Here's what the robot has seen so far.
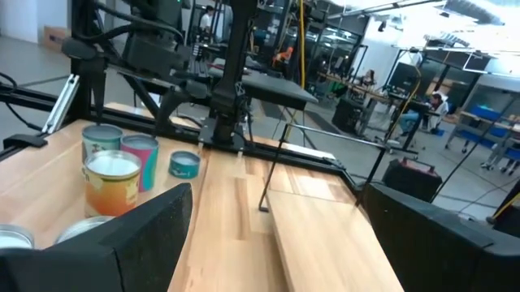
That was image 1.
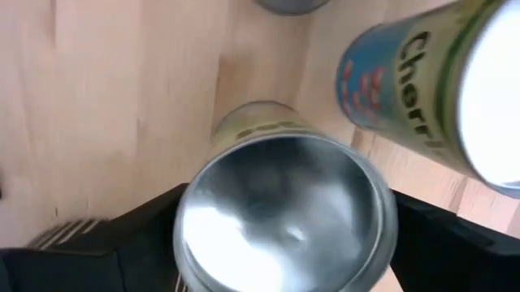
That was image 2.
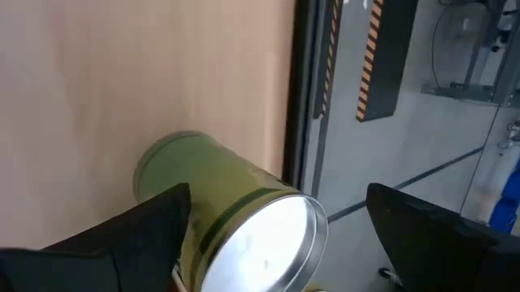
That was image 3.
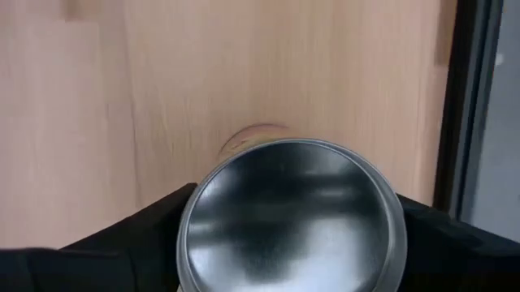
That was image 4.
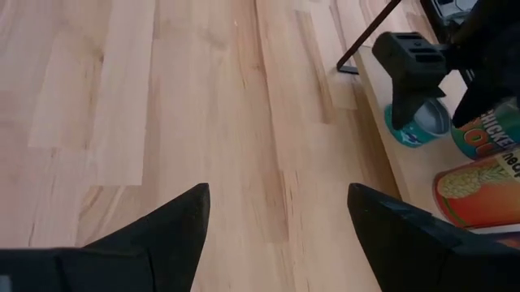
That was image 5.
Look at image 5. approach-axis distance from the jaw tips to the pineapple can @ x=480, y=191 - 12 cm.
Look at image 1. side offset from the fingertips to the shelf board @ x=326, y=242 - Right 9 cm.
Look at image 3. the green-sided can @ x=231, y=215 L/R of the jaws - Left.
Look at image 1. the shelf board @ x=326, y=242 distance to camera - 40 cm.
